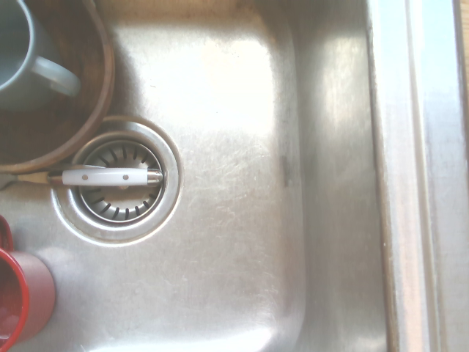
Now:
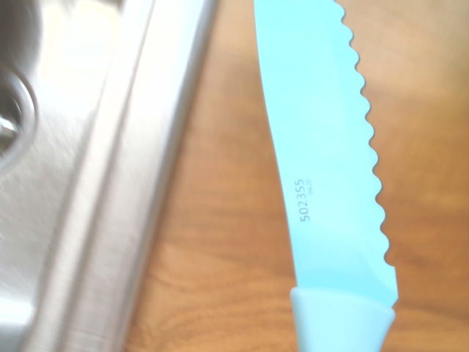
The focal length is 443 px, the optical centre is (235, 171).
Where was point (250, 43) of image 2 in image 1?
out of view
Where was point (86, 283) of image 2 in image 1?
[449, 321]
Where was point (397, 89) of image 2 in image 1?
out of view
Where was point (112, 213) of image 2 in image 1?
[449, 249]
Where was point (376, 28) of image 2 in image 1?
out of view
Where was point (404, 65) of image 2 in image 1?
out of view
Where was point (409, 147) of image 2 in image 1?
out of view
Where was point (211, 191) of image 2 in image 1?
out of view
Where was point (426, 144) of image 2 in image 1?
out of view
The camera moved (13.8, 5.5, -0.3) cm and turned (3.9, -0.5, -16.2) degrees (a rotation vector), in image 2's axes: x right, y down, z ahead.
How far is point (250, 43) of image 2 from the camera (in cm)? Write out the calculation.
Match in image 1: out of view, so can't triangulate
Depth: about 21.8 cm
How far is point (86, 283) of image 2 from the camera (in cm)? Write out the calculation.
Match in image 1: (449, 321)
Lens distortion: small
Corrected for the turn = (449, 321) rotated by (-3.9, 0.5, 16.2) degrees = (404, 413)
Parallax in x = 404 - 86 = 318 px
Pixels from centre = 404 - 235 = 169 px
Depth = (focal length * move right - pixels from centre * move ahead) / parallax = (443 * 13.8 - 169 * (-0.3)) / 318 = (6113.4 - (-50.7)) / 318 = 6164.1 / 318 = 19.4 cm
